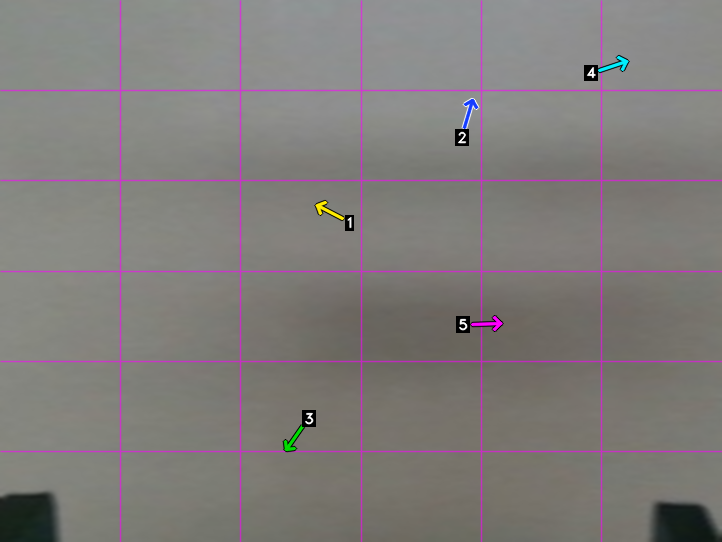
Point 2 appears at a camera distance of 513 millimetres.
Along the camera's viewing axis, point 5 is 544 millimetres out.
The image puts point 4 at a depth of 502 millimetres.
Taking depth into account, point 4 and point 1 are 176 millimetres apart.
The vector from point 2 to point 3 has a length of 215 millimetres.
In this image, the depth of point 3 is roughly 571 millimetres.
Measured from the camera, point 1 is 533 millimetres away.
